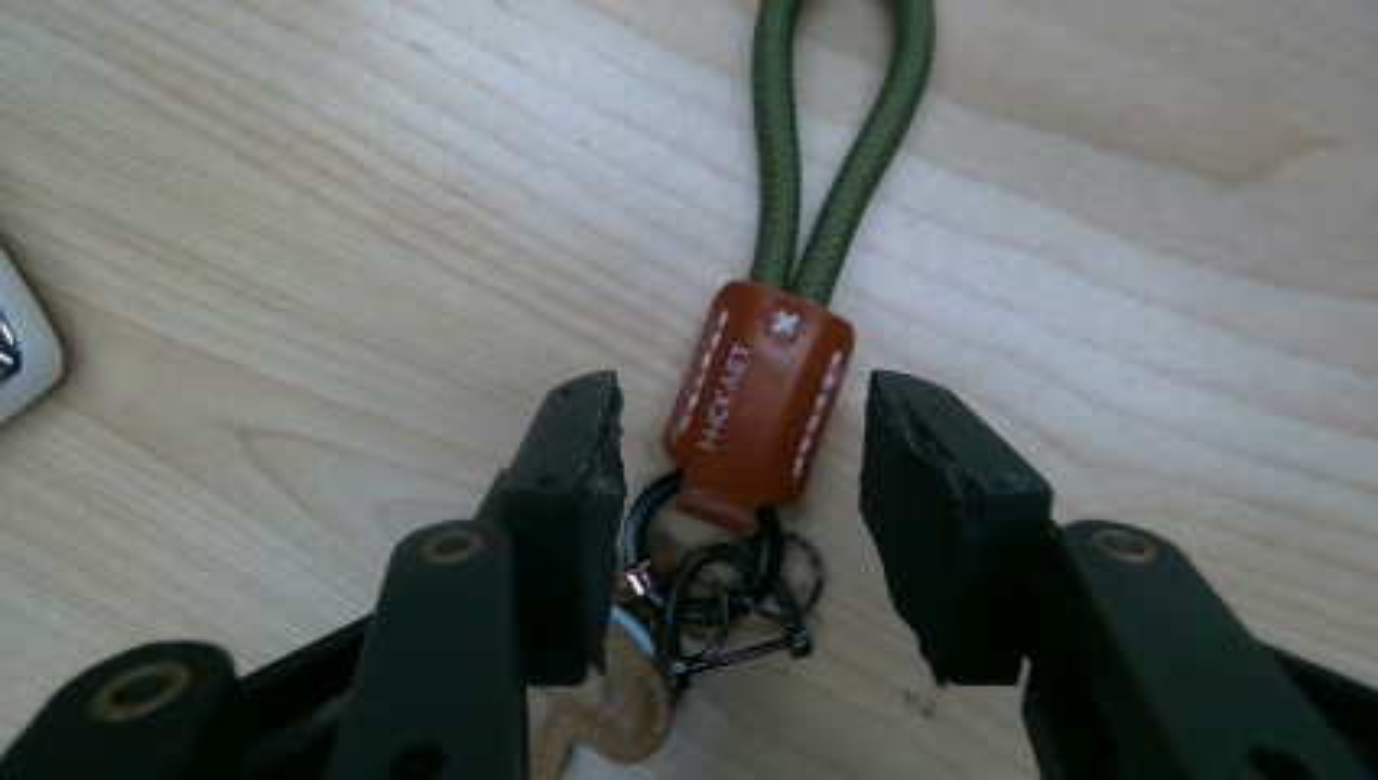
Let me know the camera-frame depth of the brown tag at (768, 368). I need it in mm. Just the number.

114

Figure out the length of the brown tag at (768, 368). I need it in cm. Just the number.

4

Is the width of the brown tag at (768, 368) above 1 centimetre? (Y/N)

Y

